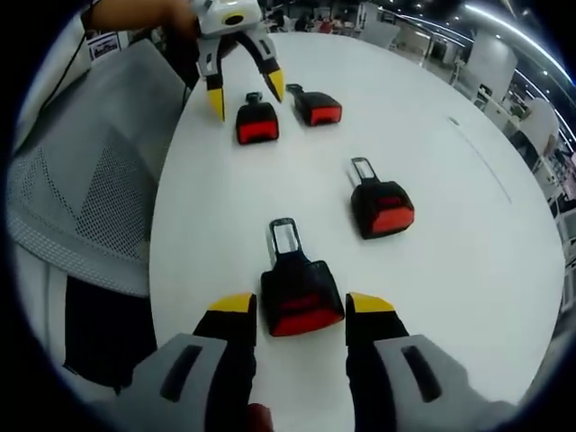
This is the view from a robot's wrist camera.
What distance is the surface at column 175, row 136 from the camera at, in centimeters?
Roughly 24.8 cm.
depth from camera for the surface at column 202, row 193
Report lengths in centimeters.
Roughly 19.0 cm.
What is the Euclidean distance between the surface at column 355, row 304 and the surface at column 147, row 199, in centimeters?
Roughly 25.9 cm.
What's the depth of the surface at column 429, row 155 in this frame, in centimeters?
Roughly 24.9 cm.
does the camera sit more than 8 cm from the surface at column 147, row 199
Yes.
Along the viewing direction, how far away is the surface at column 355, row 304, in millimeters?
Roughly 91 mm.
